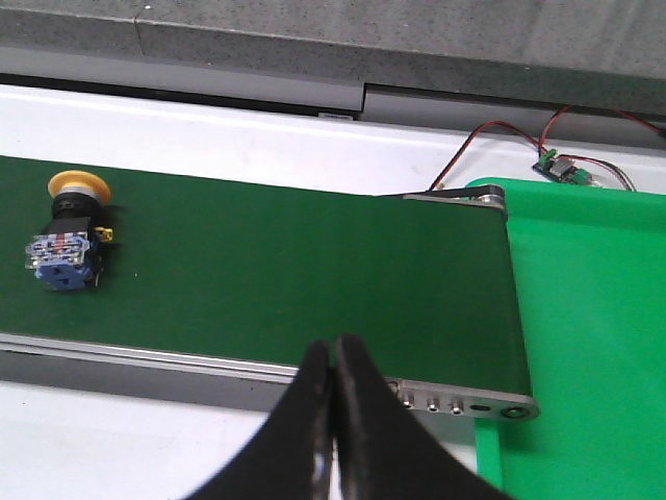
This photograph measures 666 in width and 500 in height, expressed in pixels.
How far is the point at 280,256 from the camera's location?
1.140 ft

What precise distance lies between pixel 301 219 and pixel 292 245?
0.024 metres

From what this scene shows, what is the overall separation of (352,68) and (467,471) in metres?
0.466

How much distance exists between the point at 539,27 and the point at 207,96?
348 millimetres

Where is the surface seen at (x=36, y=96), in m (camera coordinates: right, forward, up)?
(-0.324, 0.555, 0.154)

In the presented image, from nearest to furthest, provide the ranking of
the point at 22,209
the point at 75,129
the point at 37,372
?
the point at 37,372, the point at 22,209, the point at 75,129

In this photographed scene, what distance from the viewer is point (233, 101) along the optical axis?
55.8 centimetres

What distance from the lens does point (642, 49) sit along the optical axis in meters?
0.487

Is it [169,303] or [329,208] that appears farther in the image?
[329,208]

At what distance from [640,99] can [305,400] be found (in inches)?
19.90

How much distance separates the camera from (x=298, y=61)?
49.2 centimetres

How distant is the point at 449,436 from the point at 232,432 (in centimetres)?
14.3

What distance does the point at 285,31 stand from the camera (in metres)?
0.482

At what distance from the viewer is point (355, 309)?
1.060 feet

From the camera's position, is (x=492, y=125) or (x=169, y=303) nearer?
(x=169, y=303)

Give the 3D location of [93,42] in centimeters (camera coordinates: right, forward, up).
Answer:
(-23.9, 50.4, 19.3)

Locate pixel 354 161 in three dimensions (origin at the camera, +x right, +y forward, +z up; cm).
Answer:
(1.8, 51.3, 7.8)

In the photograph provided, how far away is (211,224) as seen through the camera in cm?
36.3

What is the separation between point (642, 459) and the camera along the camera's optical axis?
1.086 feet

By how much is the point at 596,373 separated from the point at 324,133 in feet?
1.097

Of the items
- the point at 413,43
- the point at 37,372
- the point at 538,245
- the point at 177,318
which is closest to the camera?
the point at 177,318

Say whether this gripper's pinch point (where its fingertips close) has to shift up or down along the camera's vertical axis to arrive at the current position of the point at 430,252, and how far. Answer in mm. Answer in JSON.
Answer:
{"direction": "up", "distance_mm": 23}

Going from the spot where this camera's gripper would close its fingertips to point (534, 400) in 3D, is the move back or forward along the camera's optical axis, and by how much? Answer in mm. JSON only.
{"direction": "forward", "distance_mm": 171}

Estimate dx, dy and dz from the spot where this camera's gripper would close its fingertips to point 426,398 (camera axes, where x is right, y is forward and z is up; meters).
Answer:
(0.051, 0.176, -0.059)

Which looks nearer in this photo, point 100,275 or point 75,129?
point 100,275

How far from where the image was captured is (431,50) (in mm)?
471

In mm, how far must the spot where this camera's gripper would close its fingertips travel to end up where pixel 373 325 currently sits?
202
